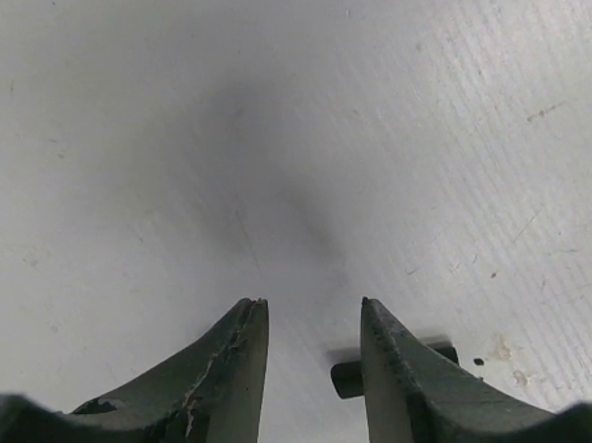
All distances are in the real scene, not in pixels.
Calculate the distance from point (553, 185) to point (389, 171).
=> 48 mm.
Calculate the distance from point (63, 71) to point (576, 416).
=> 163 mm.
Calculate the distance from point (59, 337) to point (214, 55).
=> 117 mm.
